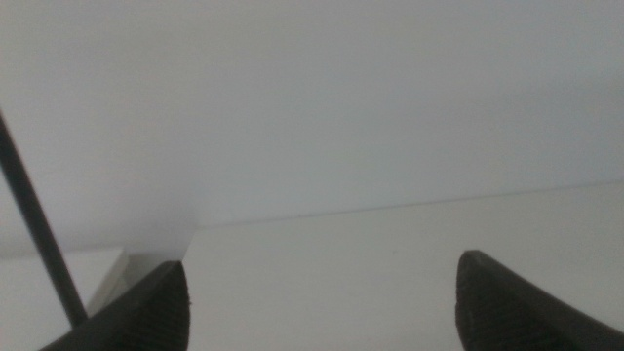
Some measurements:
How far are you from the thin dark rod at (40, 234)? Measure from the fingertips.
15.9 inches
